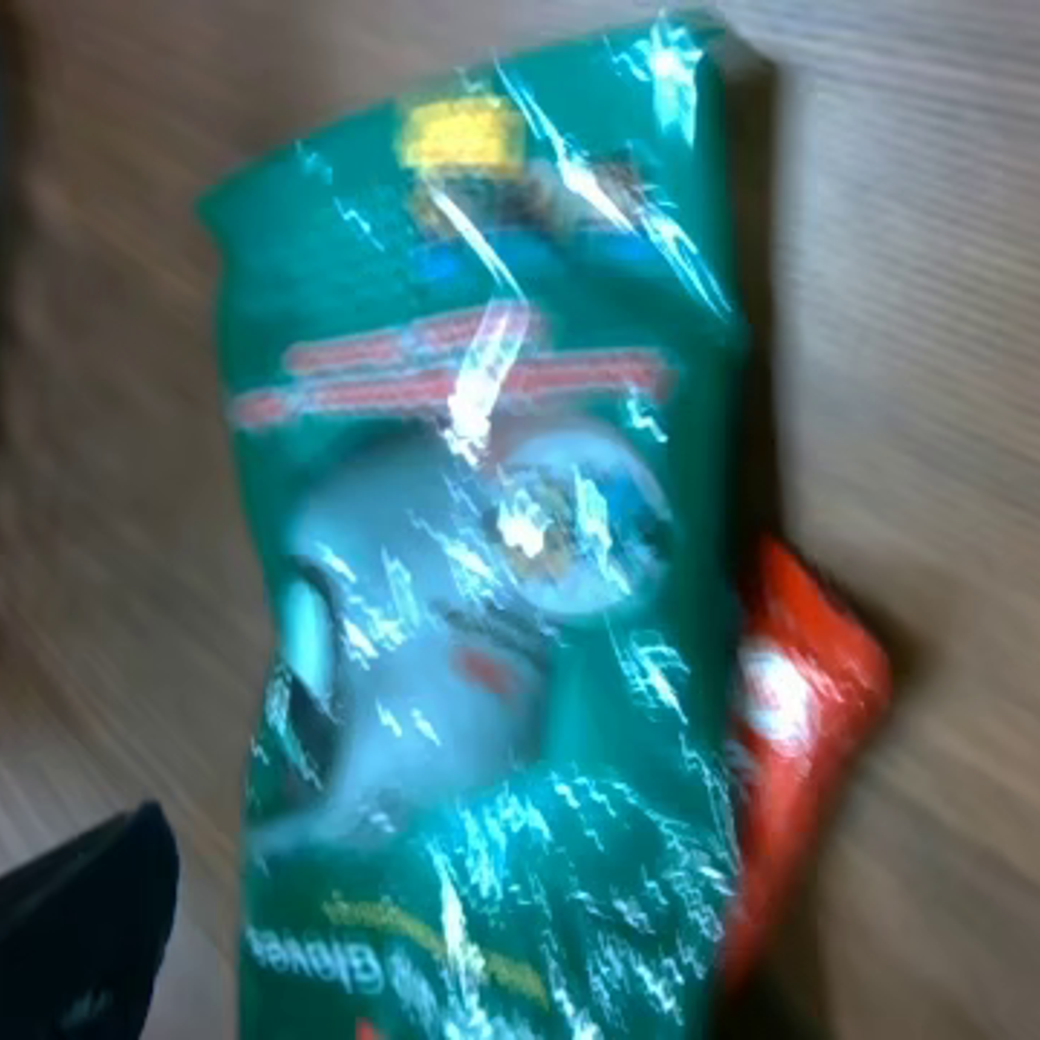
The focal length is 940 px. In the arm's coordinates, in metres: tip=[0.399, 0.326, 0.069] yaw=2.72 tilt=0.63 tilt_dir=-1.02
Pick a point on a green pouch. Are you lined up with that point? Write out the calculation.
Green pouch: pixel (481, 322)
Going straight down, the gripper lands at: (847, 694)
Error right in the image ≈ -0.064 m
Error up in the image ≈ 0.063 m
Image right, in the arm's axes = (cos(yaw), sin(yaw)) = (cos(2.72), sin(2.72)) = (-0.912, 0.409)
Image up, in the arm's axes = (-sin(yaw), cos(yaw)) = (-0.409, -0.912)
Move = error right × image right + error up × image up = -0.064 × (-0.912, 0.409) + 0.063 × (-0.409, -0.912) = (0.033, -0.084) m
New position = tip + move = (0.399, 0.326) + (0.033, -0.084) = (0.432, 0.242) m
Length of the move = √(0.033² + (-0.084)²) = 0.090 m
Lined up (within 0.02 m)? 0.090 ≥ 0.02, so no
